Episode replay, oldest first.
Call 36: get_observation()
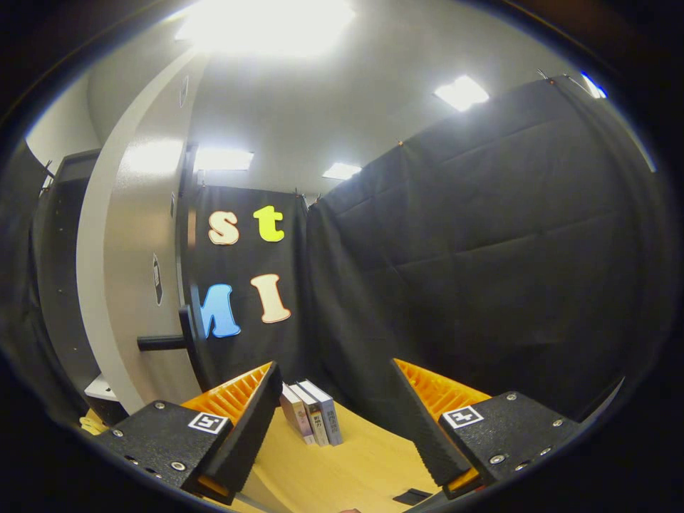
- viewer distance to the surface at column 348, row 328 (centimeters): 121.3
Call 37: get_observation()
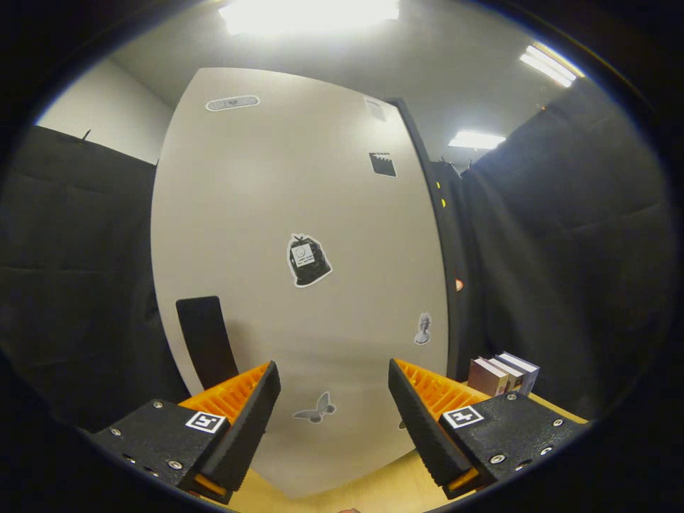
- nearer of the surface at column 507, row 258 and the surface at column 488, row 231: surface at column 507, row 258
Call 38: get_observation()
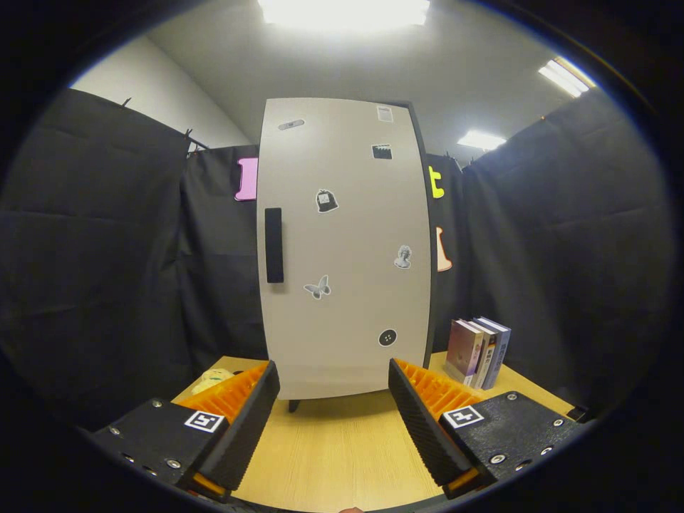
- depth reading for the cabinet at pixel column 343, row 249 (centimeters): 39.8
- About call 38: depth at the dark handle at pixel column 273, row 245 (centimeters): 36.2
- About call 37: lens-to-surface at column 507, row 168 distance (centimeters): 96.2
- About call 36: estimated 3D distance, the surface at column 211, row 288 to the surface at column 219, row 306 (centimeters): 13.1
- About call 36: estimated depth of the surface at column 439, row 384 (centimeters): 9.6
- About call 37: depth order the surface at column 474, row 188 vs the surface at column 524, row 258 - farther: surface at column 474, row 188
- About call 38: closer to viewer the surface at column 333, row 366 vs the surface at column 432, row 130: surface at column 333, row 366
